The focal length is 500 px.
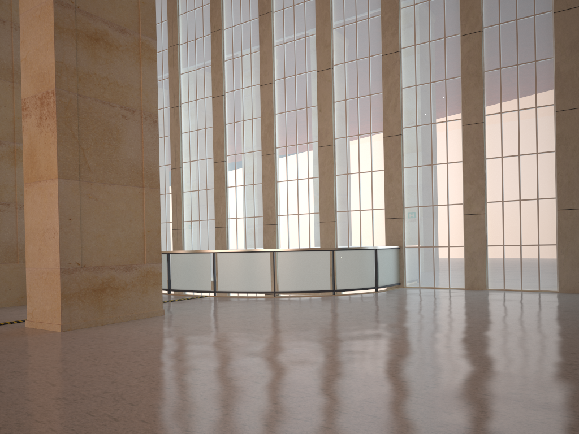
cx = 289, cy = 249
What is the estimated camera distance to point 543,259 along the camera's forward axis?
18.2m

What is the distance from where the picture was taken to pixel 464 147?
19.6m

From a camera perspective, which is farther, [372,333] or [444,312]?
[444,312]

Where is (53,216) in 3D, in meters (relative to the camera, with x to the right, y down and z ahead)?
(-5.46, -0.77, 11.57)

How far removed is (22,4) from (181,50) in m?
17.1

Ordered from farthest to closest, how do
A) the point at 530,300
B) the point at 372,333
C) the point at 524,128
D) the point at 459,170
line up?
the point at 459,170 > the point at 524,128 > the point at 530,300 > the point at 372,333

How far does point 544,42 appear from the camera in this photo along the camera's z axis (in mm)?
18093

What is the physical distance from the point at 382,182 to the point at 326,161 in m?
2.95

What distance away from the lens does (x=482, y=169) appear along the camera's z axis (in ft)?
63.1

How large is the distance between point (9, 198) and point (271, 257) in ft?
39.1

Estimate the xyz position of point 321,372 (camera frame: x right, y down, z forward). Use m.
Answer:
(0.47, 1.80, 7.31)

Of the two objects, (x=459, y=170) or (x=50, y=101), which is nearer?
(x=50, y=101)

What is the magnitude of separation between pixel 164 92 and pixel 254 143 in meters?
7.62

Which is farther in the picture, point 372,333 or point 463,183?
point 463,183

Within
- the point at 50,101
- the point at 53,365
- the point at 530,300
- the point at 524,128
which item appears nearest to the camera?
the point at 53,365

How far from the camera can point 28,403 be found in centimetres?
614

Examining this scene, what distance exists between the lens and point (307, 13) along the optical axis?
932 inches

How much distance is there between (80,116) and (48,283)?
4.06 meters

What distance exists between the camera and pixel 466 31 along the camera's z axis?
1947 cm

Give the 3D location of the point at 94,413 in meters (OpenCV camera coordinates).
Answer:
(-2.23, 1.87, 5.70)

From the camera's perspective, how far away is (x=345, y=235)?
74.6 ft

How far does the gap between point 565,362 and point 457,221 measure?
12899 mm

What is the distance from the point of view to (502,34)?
1887cm
